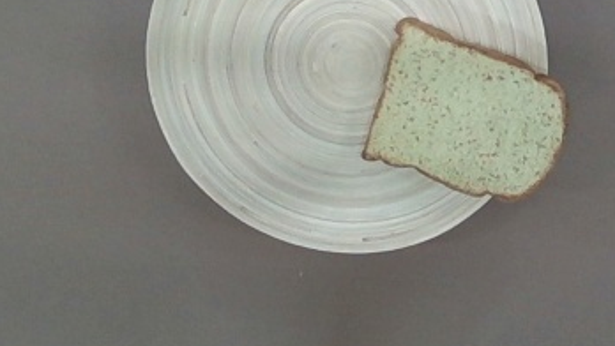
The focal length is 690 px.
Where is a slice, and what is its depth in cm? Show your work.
Pixel: (467, 112)
Opposite edges: (382, 86), (559, 149)
Apparent size = √((559 - 382)² + (149 - 86)²) = 188 px
Physical size ≈ 14.0 cm
Depth = focal length · physical size / apparent size = 690 · 14.0 / 188 = 51.4 cm
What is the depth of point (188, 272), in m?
0.614
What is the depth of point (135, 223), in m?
0.597
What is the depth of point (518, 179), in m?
0.514
